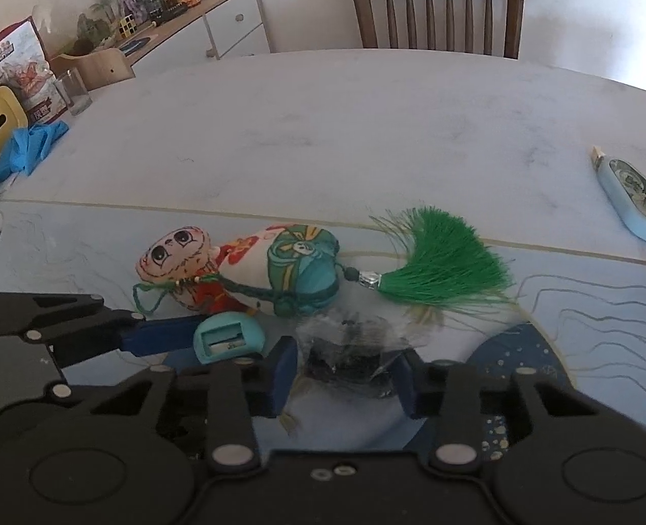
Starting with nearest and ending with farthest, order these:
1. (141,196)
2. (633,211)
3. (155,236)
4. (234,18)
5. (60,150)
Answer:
(633,211)
(155,236)
(141,196)
(60,150)
(234,18)

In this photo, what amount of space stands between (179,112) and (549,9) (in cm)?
101.5

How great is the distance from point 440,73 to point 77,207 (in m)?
0.42

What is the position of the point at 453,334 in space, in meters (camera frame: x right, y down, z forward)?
(0.070, 0.039, 0.194)

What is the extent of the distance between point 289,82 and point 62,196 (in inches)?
12.16

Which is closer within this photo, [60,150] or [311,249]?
[311,249]

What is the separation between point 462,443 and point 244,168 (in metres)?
0.30

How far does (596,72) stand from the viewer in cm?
82.5

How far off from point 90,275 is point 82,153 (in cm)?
26.7

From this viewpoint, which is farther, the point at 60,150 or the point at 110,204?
the point at 60,150

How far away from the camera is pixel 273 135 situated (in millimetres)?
343

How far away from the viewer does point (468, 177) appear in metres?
0.26

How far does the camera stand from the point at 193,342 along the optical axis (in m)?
0.20

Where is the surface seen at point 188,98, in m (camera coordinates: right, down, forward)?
(-0.182, -0.216, 0.448)

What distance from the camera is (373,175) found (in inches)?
11.06

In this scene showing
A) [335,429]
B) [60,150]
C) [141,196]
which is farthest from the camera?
[60,150]

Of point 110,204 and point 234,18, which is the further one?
point 234,18

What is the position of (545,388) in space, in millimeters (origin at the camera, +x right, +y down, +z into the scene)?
(52, 30, 75)

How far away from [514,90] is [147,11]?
99.0cm

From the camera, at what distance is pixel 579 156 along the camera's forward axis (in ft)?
0.83

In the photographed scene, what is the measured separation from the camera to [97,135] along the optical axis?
462mm

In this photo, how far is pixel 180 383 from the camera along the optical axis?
86 millimetres

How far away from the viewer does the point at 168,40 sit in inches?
26.70
